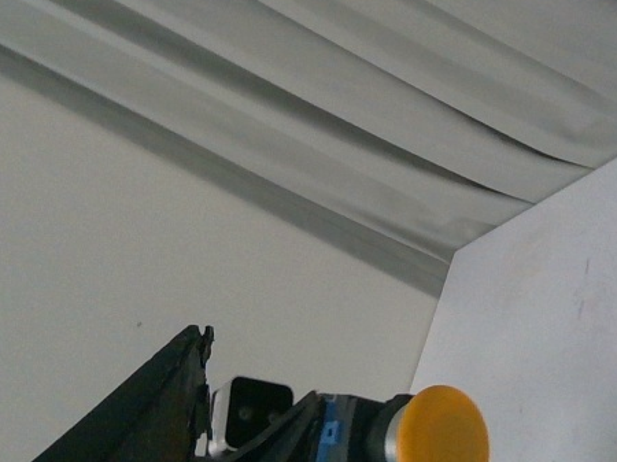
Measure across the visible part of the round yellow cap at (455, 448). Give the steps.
True size ≈ 3.1 cm
Opposite edges: (396, 448), (488, 448)
Size in pixels = 488 - 396 = 92 px
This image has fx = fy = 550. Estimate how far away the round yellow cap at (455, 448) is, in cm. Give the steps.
Depth = focal length · true size / size in pixels = 550 · 3.1 / 92 = 18.5 cm
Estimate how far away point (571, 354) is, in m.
0.544
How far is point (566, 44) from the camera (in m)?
0.484
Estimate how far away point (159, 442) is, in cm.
8.1
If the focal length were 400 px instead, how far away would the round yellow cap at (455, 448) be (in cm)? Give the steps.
Depth = focal length · true size / size in pixels = 400 · 3.1 / 92 = 13.5 cm
